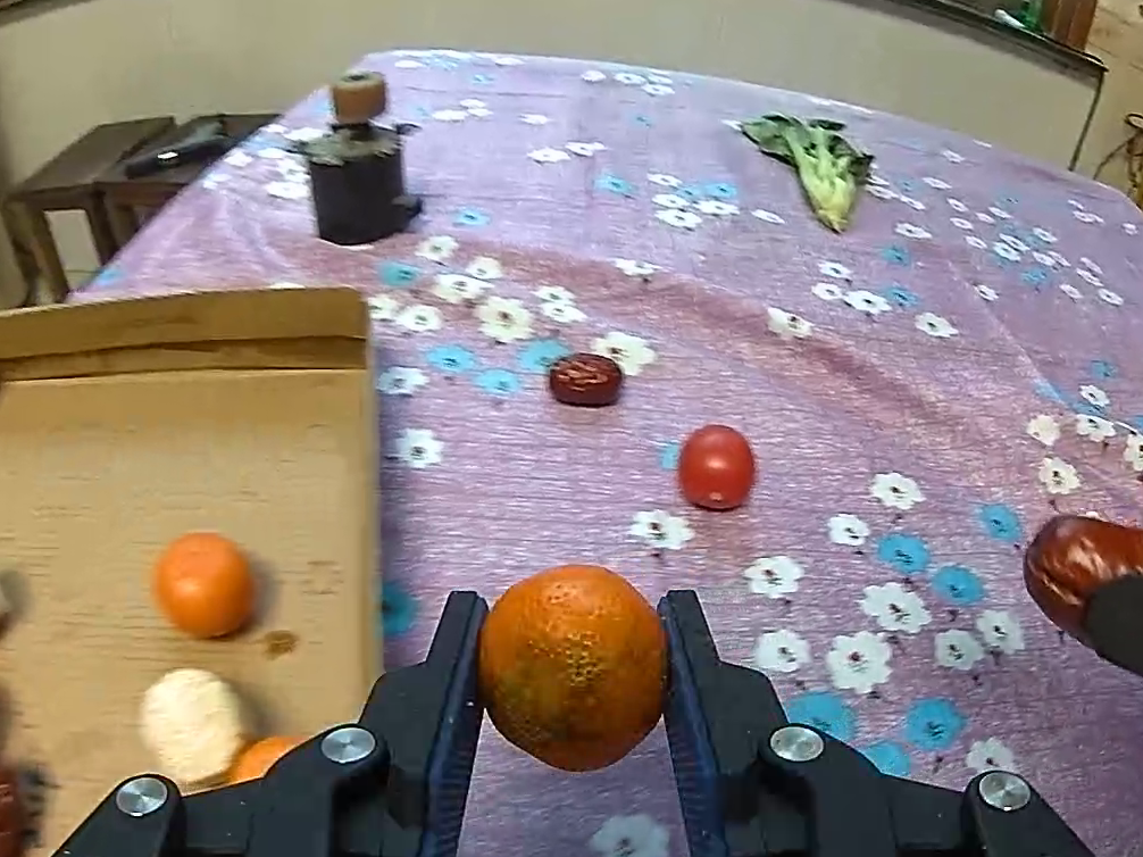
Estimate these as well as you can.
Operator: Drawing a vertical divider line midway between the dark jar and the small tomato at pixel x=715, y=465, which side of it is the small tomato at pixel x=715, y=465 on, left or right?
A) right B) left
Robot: A
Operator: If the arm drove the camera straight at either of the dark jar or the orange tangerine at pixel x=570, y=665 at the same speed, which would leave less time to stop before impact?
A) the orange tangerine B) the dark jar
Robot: A
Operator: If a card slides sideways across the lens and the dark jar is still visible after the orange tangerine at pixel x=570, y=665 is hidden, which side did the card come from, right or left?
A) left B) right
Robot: B
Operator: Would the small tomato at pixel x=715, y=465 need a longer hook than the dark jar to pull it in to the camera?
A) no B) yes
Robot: A
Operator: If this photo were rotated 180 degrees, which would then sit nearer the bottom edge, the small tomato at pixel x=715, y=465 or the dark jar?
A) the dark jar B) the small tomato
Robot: A
